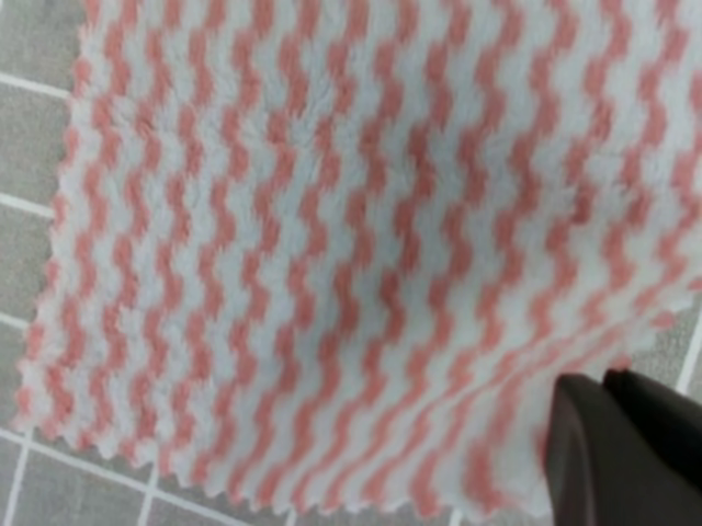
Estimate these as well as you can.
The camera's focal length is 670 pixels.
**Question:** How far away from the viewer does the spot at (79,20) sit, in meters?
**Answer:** Estimated at 0.221 meters.

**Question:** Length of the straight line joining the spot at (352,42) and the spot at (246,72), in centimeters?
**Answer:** About 3.4 centimeters.

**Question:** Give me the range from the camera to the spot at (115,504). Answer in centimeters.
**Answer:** Somewhere near 22.5 centimeters.

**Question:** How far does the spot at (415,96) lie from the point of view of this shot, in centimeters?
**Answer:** Approximately 19.8 centimeters.

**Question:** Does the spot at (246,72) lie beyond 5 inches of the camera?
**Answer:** Yes

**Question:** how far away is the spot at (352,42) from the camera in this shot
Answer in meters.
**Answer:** Its depth is about 0.200 meters.

